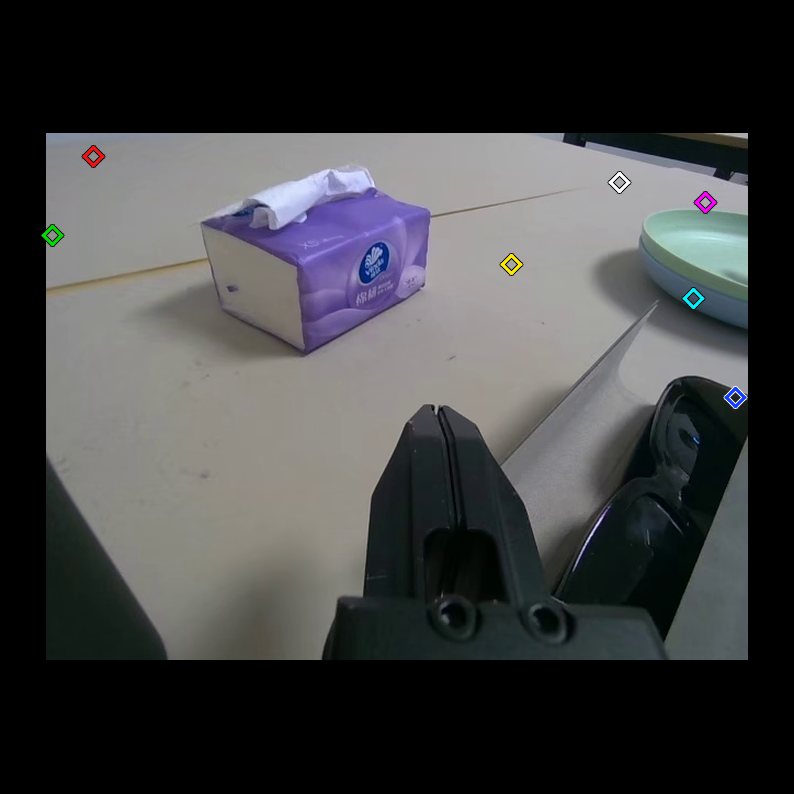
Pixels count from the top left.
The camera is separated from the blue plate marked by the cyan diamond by 29.4 centimeters.
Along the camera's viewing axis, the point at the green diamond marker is 38.7 centimeters out.
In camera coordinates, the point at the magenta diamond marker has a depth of 52.0 centimeters.
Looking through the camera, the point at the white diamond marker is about 58.2 centimeters away.
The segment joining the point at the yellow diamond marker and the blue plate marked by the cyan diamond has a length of 13.8 centimeters.
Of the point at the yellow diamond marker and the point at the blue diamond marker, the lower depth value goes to the point at the blue diamond marker.
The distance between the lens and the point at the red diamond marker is 60.7 centimeters.
